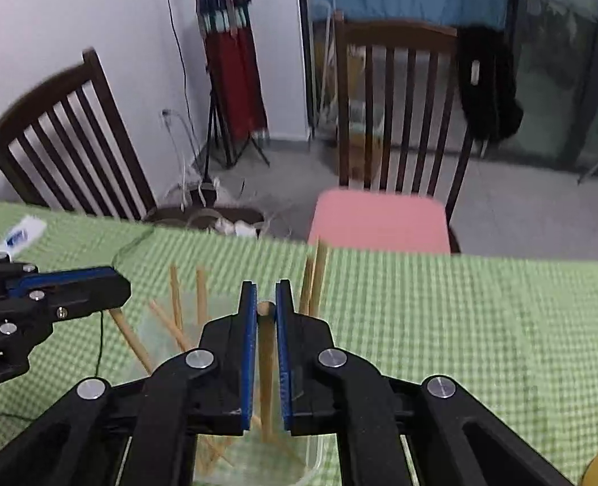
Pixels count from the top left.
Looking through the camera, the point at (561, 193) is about 161 cm away.
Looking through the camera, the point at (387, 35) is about 71 cm away.
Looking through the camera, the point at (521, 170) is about 176 cm away.
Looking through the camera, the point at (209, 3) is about 113 cm away.
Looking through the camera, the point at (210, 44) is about 127 cm away.
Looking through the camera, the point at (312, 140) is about 201 cm away.
